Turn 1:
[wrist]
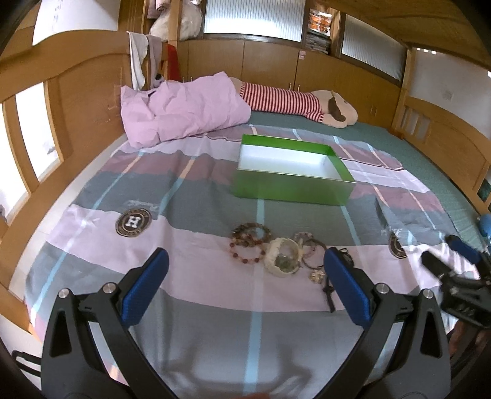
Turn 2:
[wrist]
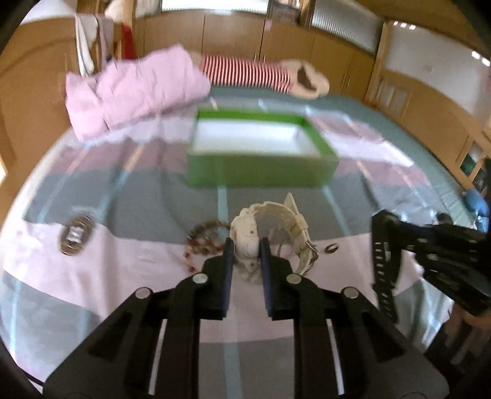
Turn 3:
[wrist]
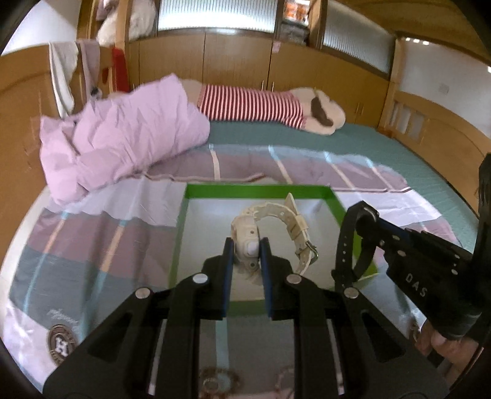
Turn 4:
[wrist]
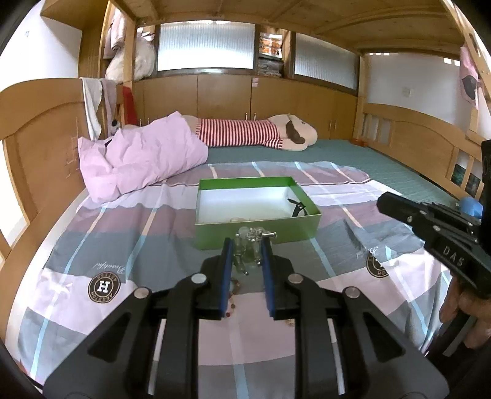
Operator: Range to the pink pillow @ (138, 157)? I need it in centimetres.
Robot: 59.8 cm
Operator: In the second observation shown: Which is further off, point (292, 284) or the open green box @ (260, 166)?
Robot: The open green box @ (260, 166)
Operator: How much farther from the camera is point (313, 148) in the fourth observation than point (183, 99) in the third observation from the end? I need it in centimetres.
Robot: 58.4 cm
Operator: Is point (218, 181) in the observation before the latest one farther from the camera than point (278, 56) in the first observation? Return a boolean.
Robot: False
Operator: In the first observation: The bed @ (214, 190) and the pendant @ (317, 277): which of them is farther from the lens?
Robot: The bed
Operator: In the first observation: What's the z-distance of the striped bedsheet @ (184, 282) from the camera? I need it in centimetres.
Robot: 25.2 cm
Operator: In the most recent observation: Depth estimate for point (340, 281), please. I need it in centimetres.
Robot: 31.3 cm
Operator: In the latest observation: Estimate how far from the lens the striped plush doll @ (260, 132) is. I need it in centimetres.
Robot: 111.2 cm
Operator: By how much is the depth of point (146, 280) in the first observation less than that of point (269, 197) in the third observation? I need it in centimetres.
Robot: 27.1 cm
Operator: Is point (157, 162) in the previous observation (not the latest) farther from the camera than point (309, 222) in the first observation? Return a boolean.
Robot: True
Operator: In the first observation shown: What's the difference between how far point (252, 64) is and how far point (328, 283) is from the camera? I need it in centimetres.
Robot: 80.6 cm
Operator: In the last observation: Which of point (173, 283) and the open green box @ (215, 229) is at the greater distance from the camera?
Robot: The open green box @ (215, 229)
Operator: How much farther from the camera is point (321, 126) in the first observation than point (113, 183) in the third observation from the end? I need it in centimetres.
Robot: 65.0 cm
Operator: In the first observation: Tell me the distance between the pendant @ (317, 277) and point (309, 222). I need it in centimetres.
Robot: 13.0 cm
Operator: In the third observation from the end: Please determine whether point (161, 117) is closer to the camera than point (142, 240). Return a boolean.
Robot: False
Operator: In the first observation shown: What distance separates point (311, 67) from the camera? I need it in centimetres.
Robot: 106.6 cm
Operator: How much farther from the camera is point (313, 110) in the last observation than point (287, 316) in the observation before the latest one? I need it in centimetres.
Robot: 130.7 cm
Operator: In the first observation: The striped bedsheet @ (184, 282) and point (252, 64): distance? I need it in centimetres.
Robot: 131.4 cm
